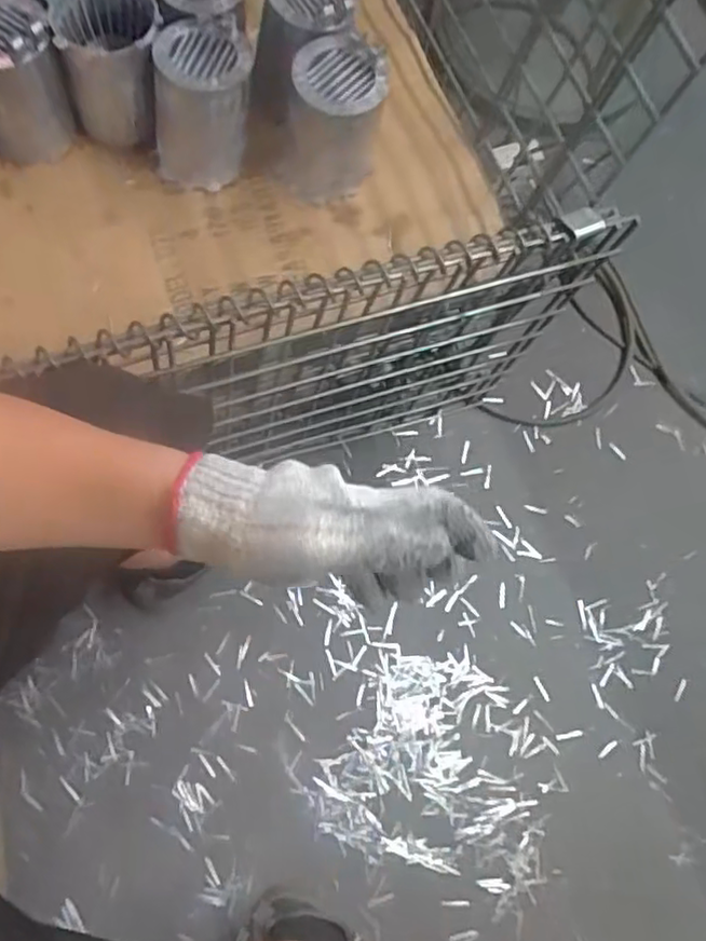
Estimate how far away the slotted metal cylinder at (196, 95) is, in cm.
66.6
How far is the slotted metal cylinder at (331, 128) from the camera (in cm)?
68.5
